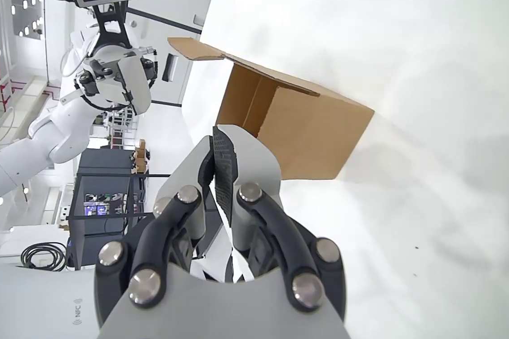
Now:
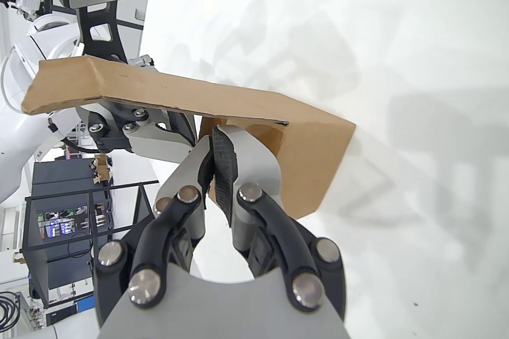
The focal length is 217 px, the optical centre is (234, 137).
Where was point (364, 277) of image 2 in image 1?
[372, 234]
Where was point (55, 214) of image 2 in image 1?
[94, 196]
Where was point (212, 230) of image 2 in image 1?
hidden
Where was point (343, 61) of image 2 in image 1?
[368, 59]
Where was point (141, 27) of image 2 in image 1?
[199, 31]
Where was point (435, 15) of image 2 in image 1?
[440, 24]
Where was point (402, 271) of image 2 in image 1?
[403, 226]
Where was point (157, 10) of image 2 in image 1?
[215, 17]
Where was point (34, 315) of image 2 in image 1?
hidden
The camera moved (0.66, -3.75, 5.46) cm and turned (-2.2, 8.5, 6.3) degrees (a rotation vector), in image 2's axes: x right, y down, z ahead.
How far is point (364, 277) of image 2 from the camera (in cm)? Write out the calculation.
Match in image 1: (372, 234)
Lens distortion: too large to triangulate
Estimated depth: about 15.4 cm
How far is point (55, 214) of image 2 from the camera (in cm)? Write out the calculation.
Match in image 1: (94, 196)
Lens distortion: too large to triangulate
Estimated depth: about 378.0 cm
